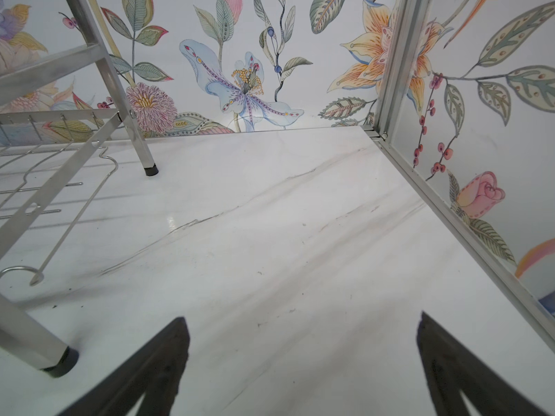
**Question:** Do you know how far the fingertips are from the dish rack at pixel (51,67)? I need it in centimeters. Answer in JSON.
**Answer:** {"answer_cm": 24.8}

